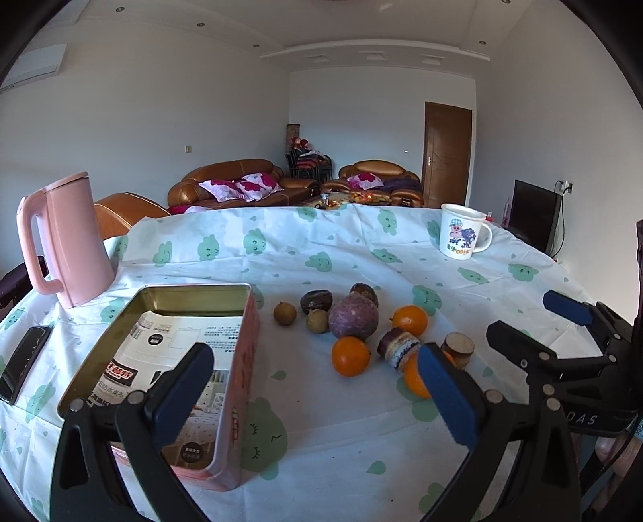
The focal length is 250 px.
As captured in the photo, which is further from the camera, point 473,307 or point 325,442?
point 473,307

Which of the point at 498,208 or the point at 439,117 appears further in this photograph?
the point at 439,117

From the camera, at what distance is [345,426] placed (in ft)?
0.530

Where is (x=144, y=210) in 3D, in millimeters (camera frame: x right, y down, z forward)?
(-924, -352, 1072)

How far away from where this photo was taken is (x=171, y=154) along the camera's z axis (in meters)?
2.202

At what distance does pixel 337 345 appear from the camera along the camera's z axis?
20.8 cm

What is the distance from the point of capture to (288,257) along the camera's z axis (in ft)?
1.416

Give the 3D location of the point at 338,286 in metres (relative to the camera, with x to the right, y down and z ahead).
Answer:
(0.034, 0.017, 0.345)

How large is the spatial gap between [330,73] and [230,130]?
2.382 meters

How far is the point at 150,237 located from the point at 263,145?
12.907ft

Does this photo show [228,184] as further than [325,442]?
Yes

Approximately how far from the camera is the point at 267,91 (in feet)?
10.938

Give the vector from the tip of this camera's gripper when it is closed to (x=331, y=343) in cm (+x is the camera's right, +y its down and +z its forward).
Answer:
(1.8, 3.6, 11.6)

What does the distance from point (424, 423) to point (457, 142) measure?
4690 mm

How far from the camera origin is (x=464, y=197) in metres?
3.703

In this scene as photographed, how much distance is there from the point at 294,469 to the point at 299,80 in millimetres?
5365

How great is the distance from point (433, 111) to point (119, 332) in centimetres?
481.2

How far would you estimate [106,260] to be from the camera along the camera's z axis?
33.7cm

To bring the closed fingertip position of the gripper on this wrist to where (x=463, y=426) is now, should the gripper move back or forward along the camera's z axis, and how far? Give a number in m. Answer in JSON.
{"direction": "back", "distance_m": 0.072}

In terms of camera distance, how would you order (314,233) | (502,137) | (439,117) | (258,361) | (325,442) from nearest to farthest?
(325,442), (258,361), (314,233), (502,137), (439,117)

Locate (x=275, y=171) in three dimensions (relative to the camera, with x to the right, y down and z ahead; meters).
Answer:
(-0.622, -1.656, 3.668)

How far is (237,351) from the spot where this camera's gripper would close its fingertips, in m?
0.075

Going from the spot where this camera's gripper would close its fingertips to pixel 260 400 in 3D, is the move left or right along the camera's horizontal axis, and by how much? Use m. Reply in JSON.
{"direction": "left", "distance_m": 0.045}

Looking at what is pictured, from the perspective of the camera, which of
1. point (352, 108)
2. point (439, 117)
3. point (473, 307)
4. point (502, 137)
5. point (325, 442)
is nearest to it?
point (325, 442)

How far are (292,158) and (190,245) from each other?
4.124m

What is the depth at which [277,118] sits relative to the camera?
381.4cm

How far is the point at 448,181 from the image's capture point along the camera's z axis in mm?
3694
